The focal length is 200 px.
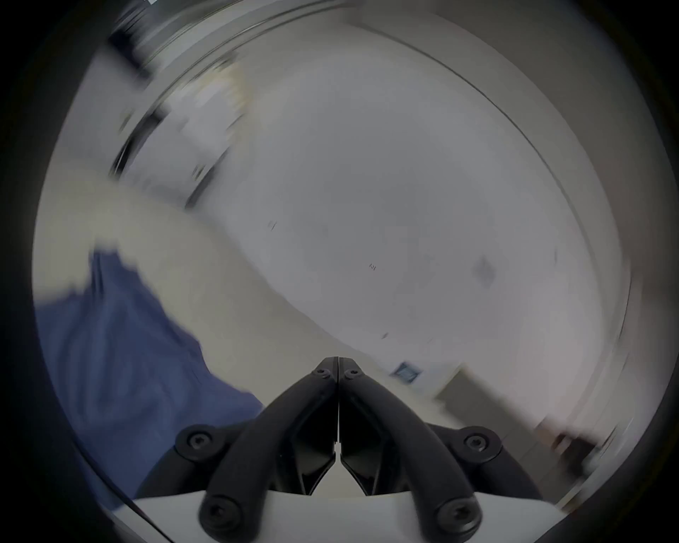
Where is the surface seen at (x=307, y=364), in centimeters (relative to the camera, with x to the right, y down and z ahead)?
(-11.0, 31.0, 62.0)

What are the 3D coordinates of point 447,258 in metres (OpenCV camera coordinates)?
(0.700, -0.091, 1.189)

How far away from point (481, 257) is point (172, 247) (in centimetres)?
171.7

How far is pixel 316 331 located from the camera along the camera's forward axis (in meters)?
0.994

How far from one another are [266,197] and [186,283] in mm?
868

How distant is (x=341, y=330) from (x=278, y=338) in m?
0.603

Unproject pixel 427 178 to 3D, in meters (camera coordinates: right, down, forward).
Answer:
(0.581, -0.626, 1.170)

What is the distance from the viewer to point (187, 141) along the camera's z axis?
2.359ft

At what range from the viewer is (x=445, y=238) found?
1.185m

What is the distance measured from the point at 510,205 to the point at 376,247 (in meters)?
1.227

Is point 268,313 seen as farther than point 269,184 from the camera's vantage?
No

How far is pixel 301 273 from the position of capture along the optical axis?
118.0 centimetres

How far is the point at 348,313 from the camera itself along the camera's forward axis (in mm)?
1188

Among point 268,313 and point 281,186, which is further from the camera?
point 281,186

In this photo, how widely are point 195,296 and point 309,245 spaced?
782 mm

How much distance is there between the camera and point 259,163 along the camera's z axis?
116.5 centimetres

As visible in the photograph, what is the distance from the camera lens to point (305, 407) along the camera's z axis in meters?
0.065

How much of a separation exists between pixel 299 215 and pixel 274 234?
7.54 inches

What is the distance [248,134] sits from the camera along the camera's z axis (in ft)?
3.794

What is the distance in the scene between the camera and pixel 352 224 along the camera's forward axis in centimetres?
117.9
